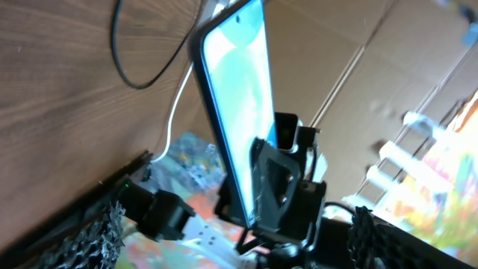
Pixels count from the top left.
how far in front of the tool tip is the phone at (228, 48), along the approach About 55 millimeters.
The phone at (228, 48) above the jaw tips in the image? Yes.
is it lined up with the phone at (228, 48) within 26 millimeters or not No.
